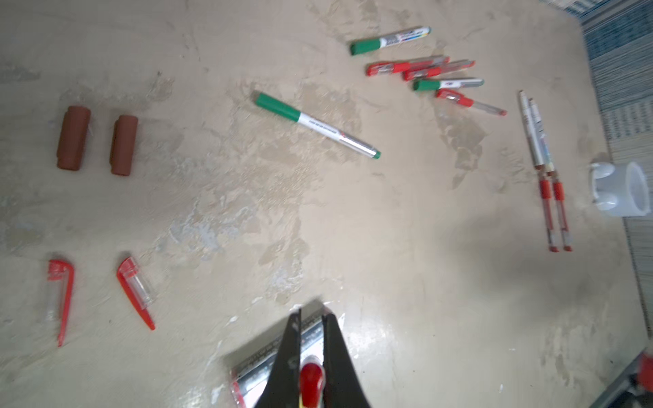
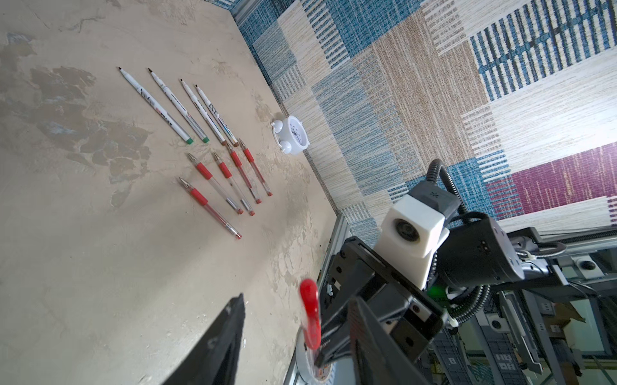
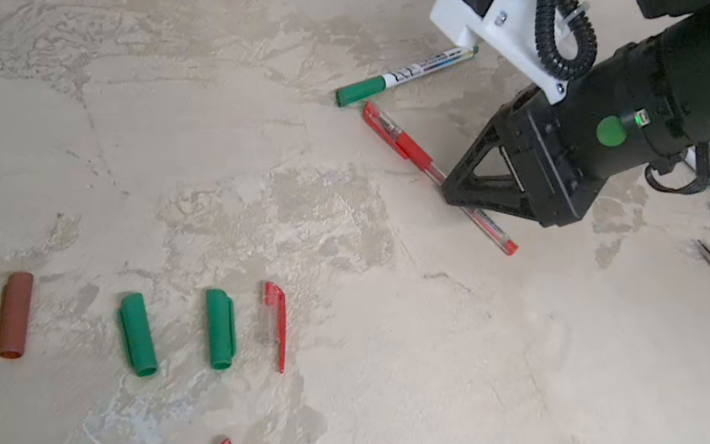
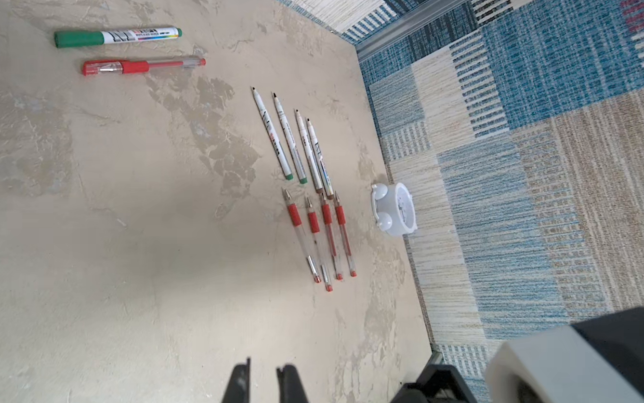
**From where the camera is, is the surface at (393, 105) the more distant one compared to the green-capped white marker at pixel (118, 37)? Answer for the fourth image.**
yes

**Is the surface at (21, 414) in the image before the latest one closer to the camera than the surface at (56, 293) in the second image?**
no

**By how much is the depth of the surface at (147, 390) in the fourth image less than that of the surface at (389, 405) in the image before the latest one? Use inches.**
2.4 inches

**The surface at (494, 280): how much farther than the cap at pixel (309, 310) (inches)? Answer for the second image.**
3.9 inches

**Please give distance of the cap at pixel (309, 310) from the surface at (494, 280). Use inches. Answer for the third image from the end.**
8.1 inches

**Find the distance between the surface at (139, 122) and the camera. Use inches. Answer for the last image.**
11.5 inches

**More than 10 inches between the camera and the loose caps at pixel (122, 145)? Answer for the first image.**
no

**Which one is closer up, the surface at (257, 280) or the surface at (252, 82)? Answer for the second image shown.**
the surface at (257, 280)

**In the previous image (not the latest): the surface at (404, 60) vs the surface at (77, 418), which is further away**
the surface at (404, 60)

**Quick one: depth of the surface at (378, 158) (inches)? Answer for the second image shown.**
28.0 inches

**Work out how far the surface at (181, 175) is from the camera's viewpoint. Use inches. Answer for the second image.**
13.4 inches

